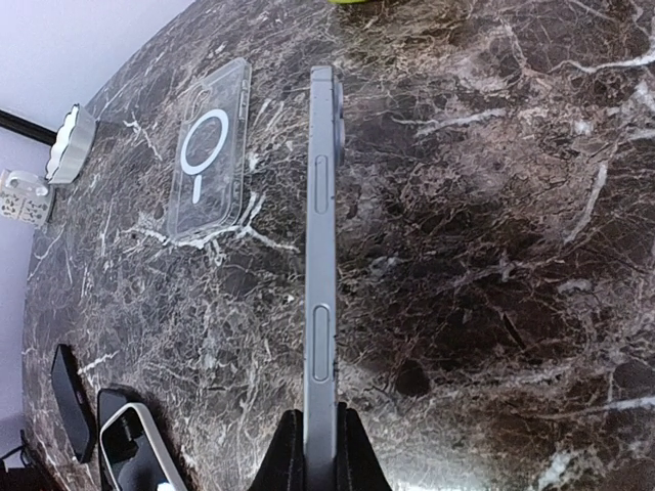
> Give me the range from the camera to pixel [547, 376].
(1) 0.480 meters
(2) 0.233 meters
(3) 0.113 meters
(3)
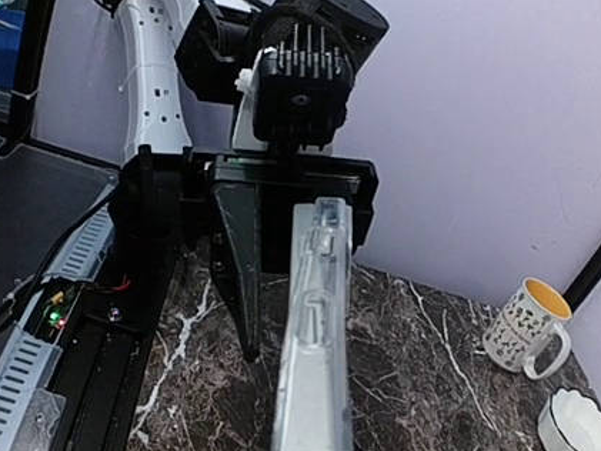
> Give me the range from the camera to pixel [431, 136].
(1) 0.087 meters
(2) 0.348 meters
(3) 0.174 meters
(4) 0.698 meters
(4)
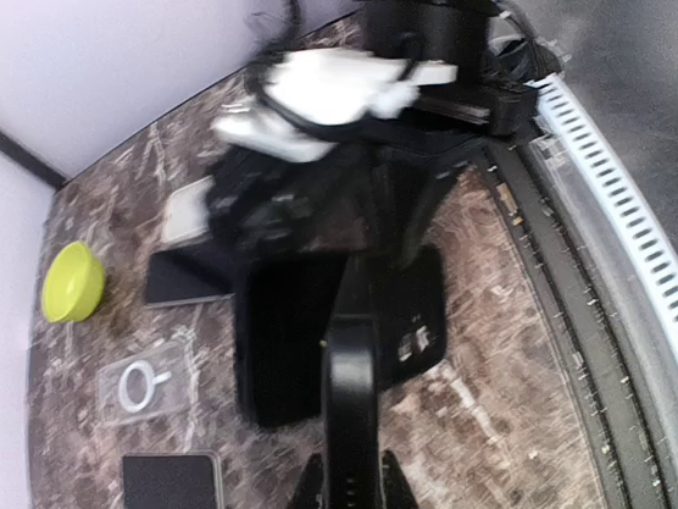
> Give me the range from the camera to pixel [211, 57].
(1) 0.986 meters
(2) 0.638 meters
(2)
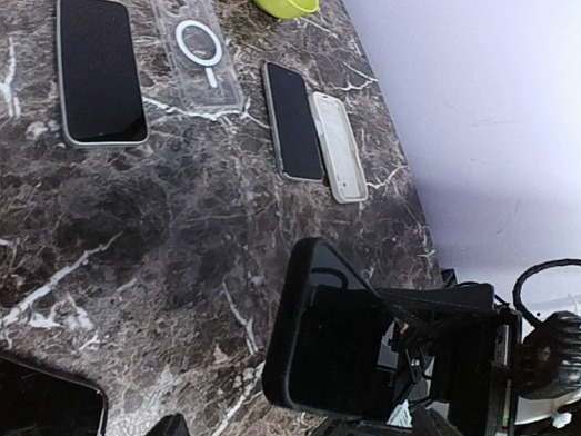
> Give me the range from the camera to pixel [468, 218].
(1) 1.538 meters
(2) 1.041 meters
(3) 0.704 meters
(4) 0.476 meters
(3)
